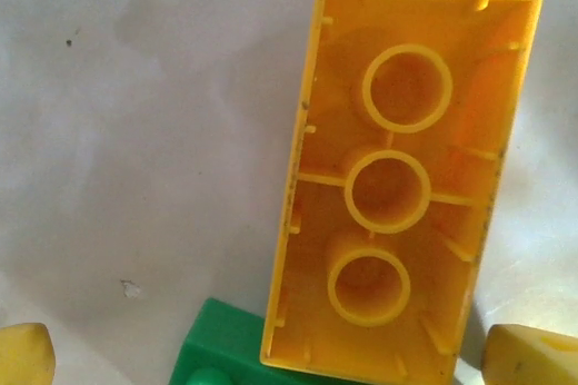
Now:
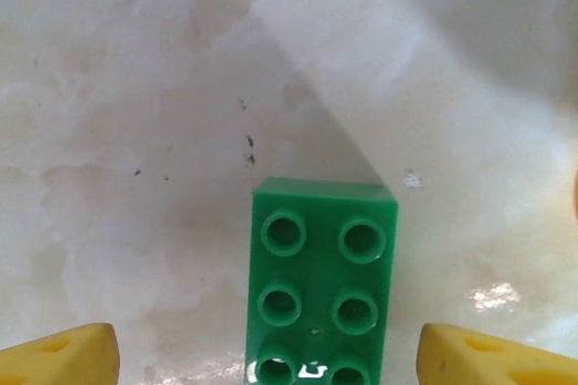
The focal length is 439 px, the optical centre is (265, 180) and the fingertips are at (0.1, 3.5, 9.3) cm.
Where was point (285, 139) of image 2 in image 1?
out of view
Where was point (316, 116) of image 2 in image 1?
[17, 239]
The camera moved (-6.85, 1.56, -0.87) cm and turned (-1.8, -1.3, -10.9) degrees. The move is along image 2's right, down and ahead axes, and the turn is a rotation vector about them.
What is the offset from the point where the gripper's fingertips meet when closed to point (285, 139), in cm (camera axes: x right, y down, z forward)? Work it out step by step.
In image 1: out of view, so can't triangulate
Depth by eye ≈ 11.2 cm
Right of the camera = (x - centre x) × depth / focal length = (285 - 265) × 11.2 / 439 = 0.5 cm
Down from the camera = (y - centre y) × depth / focal length = (139 - 180) × 11.2 / 439 = -1.0 cm
Offset = (right, down, depth) - fingertips = (0.5, -1.0, 11.2) - (0.1, 3.5, 9.3) = (0.4, -4.5, 1.9) cm
Would closing now pinch that exact spot? no
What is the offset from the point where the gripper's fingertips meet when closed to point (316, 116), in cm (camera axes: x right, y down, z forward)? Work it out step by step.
In image 1: (17, 239)
Lens distortion: small
Corrected for the turn = (17, 239) rotated by (1.8, 1.3, 10.9) degrees = (25, 178)
Shift in x = 25 - 316 = -291 px
Pixels from centre = 25 - 265 = -240 px
Depth = (focal length × move right - pixels from centre × move ahead) / shift = (439 × (-6.85) - (-240) × (-0.87)) / (-291) = (-3007.15 - 208.8) / (-291) = -3215.95 / (-291) = 11.1 cm
Right of the camera = (x - centre x) × depth / focal length = (316 - 265) × 11.1 / 439 = 1.3 cm
Down from the camera = (y - centre y) × depth / focal length = (116 - 180) × 11.1 / 439 = -1.6 cm
Offset = (right, down, depth) - fingertips = (1.3, -1.6, 11.1) - (0.1, 3.5, 9.3) = (1.2, -5.1, 1.8) cm
Would closing now pinch that exact spot? no
